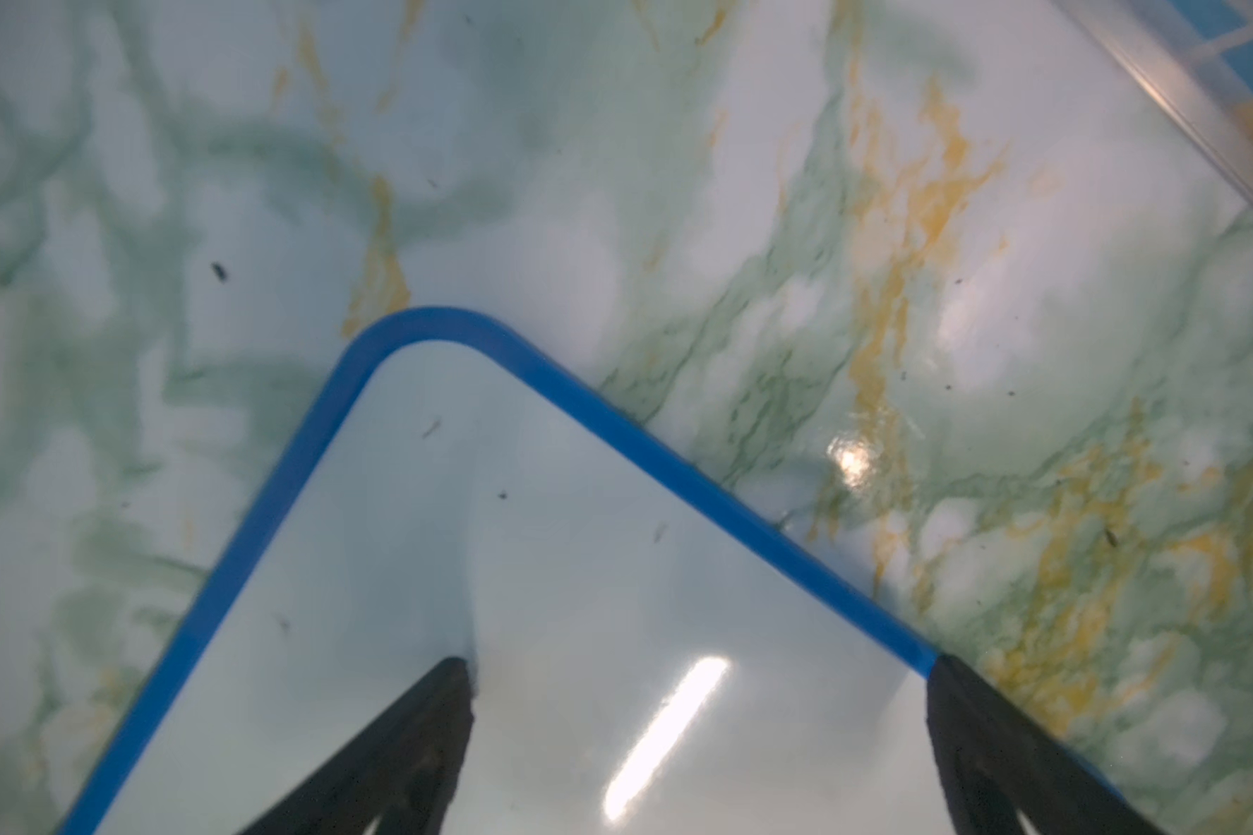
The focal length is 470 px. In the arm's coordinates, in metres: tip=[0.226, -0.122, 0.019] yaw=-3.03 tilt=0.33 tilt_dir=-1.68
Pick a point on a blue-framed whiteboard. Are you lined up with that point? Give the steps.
Blue-framed whiteboard: pixel (497, 625)
Where the gripper would land: (680, 663)
Error right in the picture ~ -0.038 m
Error up in the picture ~ 0.009 m
Picture right, in the arm's axes = (cos(yaw), sin(yaw)) = (cos(-3.03), sin(-3.03)) = (-0.994, -0.111)
Picture up, in the arm's axes = (-sin(yaw), cos(yaw)) = (0.111, -0.994)
Move = error right * picture right + error up * picture up = -0.038 * (-0.994, -0.111) + 0.009 * (0.111, -0.994) = (0.039, -0.005) m
Goal = tip + move = (0.226, -0.122) + (0.039, -0.005) = (0.265, -0.127) m
Distance to move = sqrt(0.039**2 + (-0.005)**2) = 0.039 m
Lined up (within 0.02 m)? 0.039 >= 0.02, so no
